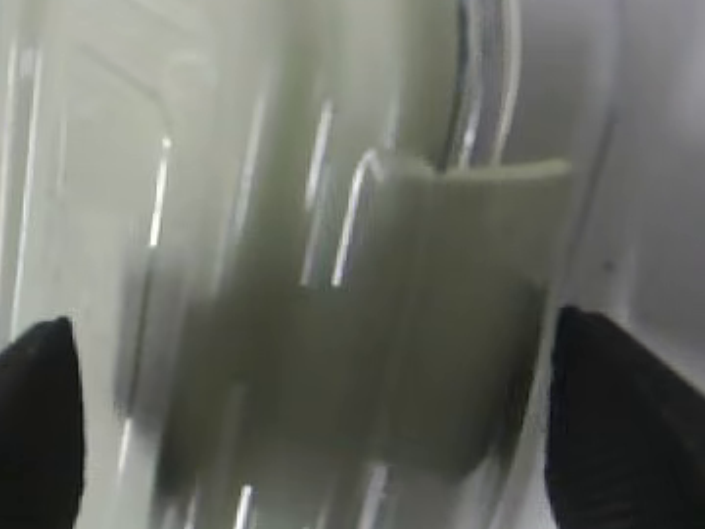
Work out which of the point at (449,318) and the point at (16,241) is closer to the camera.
The closer one is the point at (449,318).
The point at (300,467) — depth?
10.3 centimeters from the camera.
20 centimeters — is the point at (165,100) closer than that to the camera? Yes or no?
Yes.
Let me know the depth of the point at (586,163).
Depth: 13.3 centimeters.
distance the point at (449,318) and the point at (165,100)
Close to 4.1 centimeters.
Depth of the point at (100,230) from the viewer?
Around 12.6 centimeters.
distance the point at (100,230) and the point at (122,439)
Roughly 2.8 centimeters in a straight line.
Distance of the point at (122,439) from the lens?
That's 12.8 centimeters.
